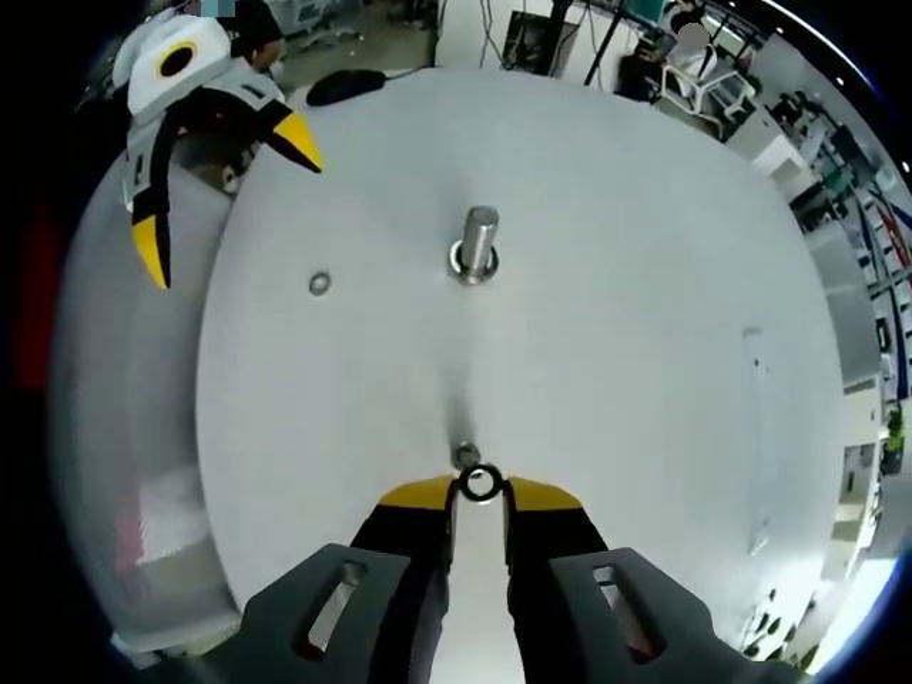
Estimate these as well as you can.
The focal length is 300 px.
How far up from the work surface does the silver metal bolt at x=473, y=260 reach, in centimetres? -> 6.7 centimeters.
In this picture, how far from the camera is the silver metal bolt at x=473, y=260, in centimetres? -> 19.9 centimeters.
